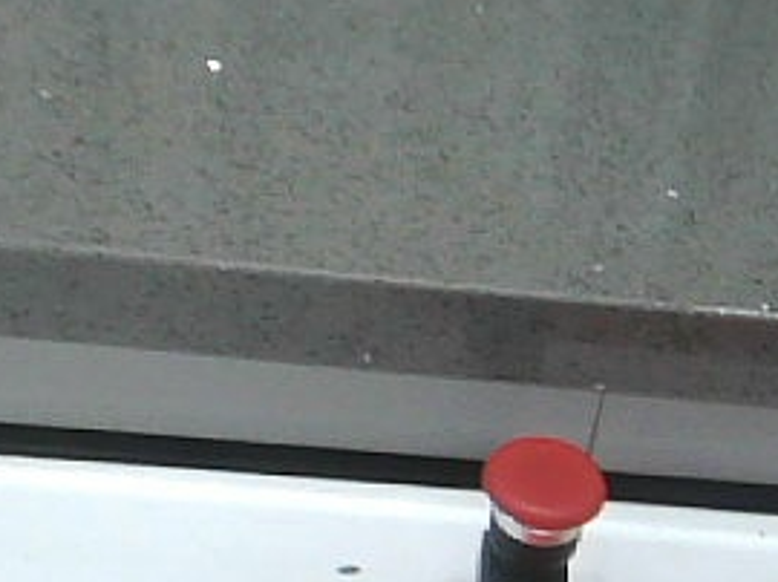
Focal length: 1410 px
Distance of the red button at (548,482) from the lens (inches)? Roughly 17.3 inches from the viewpoint.
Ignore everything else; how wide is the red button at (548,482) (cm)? Somewhere near 3.7 centimetres.
